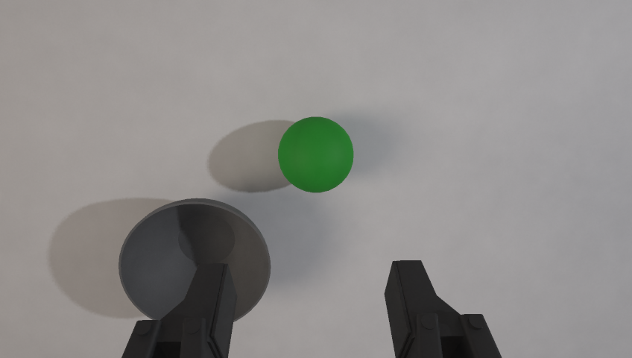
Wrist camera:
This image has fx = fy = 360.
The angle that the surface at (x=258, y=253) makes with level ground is 59°.
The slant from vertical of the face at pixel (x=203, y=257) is 90°.
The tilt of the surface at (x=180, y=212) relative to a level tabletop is 49°.
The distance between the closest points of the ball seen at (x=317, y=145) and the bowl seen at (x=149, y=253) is 47 mm.
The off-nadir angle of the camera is 19°.
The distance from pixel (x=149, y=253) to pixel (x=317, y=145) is 186 mm.
